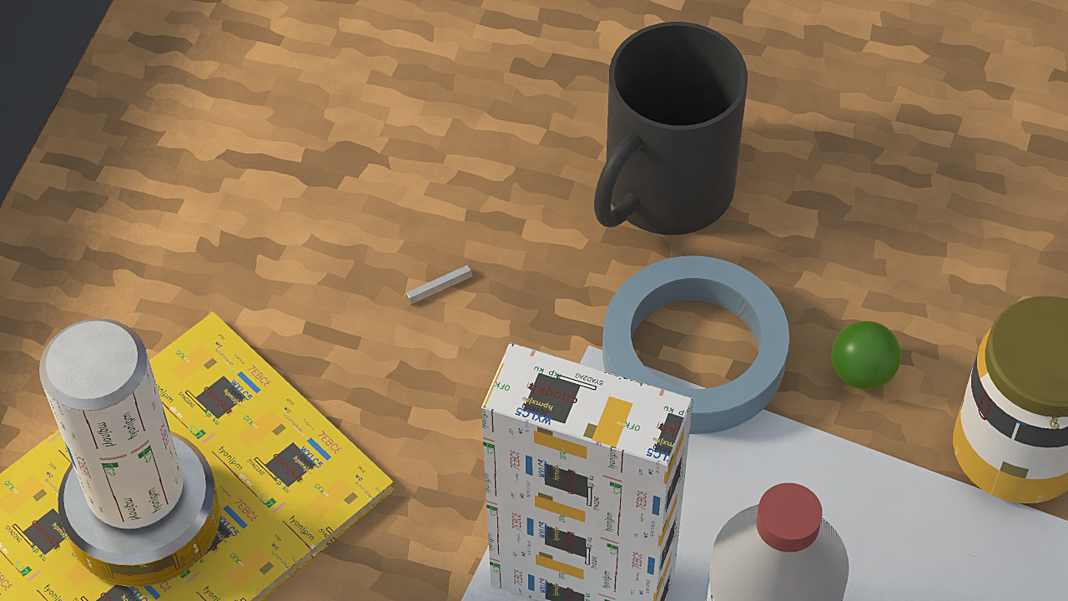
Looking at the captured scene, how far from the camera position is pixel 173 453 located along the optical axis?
1.145 metres

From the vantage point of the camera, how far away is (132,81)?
139.3 cm

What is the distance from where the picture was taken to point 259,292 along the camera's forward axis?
1.304 m

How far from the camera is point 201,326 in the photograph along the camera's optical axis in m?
1.278

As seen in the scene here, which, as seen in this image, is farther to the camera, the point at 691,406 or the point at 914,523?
the point at 914,523

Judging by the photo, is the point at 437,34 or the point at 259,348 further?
the point at 437,34

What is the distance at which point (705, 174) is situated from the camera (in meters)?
1.279

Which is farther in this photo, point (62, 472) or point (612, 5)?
point (612, 5)

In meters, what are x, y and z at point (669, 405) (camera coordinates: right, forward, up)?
(0.064, 1.031, -0.050)

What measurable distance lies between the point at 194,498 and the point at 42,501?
0.326ft

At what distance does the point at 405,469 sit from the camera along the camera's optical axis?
1.237 meters

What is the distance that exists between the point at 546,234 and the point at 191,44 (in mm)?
275

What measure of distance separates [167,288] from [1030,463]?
51.6 centimetres

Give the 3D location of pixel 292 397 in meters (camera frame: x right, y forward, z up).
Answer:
(-0.139, 1.251, -0.056)

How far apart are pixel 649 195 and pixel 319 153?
21.5 cm

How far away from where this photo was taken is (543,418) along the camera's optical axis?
1.028 meters

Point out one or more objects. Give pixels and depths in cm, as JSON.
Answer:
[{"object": "can", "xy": [113, 421], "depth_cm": 107.0}, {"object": "mug", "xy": [666, 158], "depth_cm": 126.0}]

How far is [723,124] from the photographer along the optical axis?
1.247m
